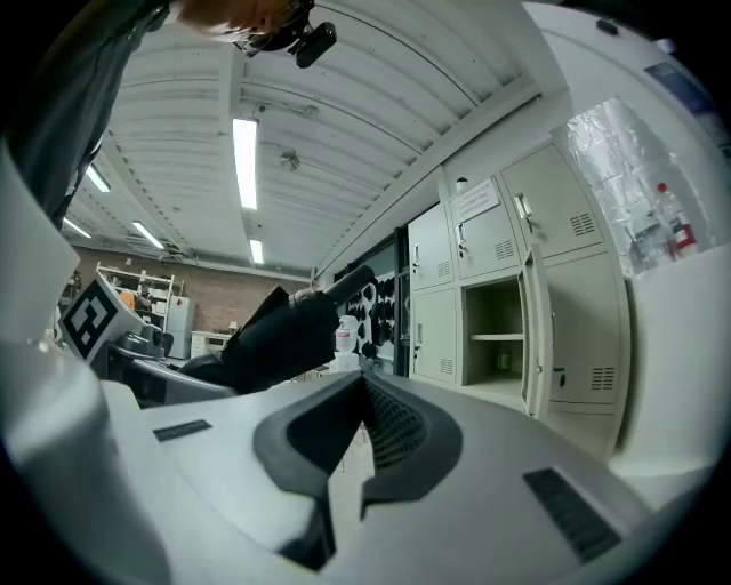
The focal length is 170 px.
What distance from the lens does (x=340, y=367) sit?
1961 mm

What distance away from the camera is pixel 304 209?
240.2 centimetres

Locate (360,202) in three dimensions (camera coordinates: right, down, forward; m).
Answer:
(-0.088, -1.214, 2.281)

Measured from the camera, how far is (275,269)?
4458 millimetres

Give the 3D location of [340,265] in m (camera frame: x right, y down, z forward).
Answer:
(-0.596, -0.541, 3.952)

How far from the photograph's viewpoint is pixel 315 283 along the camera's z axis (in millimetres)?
4976

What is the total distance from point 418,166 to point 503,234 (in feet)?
4.854

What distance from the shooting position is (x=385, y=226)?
2.372 metres

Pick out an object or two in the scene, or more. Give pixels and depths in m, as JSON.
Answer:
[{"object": "umbrella", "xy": [274, 333], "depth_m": 0.144}]

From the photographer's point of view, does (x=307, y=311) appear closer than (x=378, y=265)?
Yes

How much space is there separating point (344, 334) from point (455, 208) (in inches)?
72.03

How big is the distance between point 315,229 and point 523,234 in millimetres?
3001

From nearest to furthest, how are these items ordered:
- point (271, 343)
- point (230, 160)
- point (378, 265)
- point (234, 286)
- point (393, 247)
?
point (271, 343) < point (230, 160) < point (393, 247) < point (378, 265) < point (234, 286)

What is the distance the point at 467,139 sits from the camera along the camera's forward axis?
41.46 inches

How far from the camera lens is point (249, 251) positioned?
3267mm

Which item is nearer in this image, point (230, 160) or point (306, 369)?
point (306, 369)

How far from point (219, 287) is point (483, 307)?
5502mm

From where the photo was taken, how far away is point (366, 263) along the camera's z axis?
332.9 centimetres
